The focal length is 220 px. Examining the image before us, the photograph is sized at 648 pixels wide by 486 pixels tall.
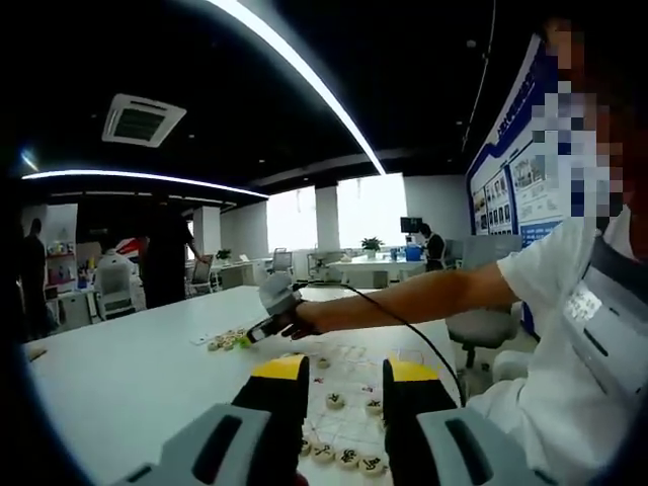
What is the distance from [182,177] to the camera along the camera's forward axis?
3196 mm

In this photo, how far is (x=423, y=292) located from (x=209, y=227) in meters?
6.82

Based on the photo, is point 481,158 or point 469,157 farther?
point 469,157

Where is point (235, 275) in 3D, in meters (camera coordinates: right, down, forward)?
(-2.162, 0.261, 4.072)

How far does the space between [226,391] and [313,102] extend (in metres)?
3.07

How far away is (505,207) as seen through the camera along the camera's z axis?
2194mm

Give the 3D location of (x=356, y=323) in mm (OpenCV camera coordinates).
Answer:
(30, 110, 381)

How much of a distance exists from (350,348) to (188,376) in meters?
0.35

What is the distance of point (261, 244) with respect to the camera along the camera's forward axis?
5.94 meters

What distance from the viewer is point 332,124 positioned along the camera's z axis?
9.472 feet

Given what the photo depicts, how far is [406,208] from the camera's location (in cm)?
463.2

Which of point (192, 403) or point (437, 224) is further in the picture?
point (437, 224)

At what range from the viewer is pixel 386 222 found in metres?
4.80

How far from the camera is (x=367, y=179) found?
4915 mm

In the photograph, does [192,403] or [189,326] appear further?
[189,326]

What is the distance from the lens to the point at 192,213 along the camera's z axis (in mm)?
5593

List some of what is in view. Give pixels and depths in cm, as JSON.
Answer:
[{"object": "chessboard", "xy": [354, 430], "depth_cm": 20.5}]

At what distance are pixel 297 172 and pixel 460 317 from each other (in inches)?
179.03
